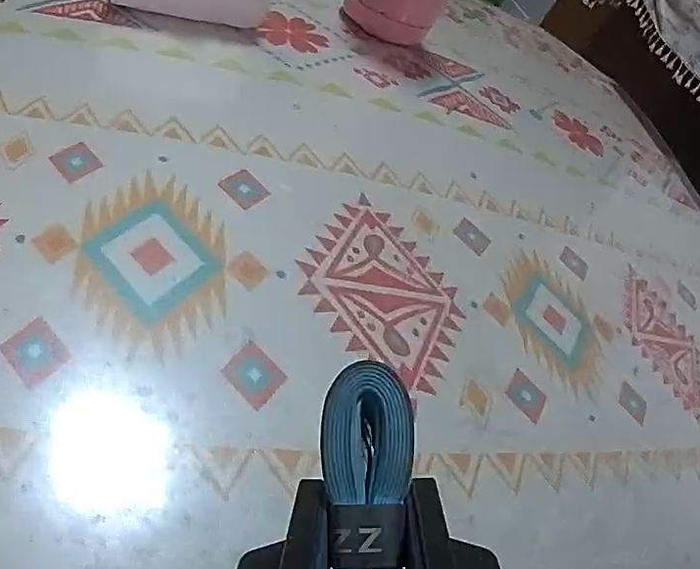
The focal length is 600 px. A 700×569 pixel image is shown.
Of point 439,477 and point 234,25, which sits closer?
point 439,477

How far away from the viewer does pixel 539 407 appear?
238mm

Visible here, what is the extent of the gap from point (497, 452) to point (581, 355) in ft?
0.282

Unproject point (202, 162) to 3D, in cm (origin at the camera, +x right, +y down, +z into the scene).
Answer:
(-6.3, -5.3, 24.9)

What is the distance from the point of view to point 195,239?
0.220m

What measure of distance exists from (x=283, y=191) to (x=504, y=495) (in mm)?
154

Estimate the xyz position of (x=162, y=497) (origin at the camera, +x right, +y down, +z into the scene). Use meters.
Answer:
(-0.053, 0.058, 0.155)

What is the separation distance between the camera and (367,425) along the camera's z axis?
11.8 cm

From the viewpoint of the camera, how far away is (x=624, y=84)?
146.3 centimetres

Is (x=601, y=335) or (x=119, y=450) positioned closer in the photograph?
(x=119, y=450)

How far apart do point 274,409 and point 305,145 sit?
145 mm

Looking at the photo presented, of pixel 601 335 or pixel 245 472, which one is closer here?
pixel 245 472

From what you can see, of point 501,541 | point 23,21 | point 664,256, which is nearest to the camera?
point 501,541

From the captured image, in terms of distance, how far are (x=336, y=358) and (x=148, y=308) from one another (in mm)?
68

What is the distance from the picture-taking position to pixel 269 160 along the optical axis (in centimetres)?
26.8

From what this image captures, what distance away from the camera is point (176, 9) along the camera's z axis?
0.315 metres

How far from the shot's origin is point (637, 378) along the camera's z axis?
28.1 cm

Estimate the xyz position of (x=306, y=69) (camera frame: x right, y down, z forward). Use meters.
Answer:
(-0.026, -0.127, 0.338)

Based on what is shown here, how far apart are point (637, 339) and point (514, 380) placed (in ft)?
0.363

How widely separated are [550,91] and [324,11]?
21.5cm

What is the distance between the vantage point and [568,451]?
0.751ft

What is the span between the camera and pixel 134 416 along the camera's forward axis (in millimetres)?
167

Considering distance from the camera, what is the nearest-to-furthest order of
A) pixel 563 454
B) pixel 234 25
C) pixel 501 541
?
pixel 501 541
pixel 563 454
pixel 234 25
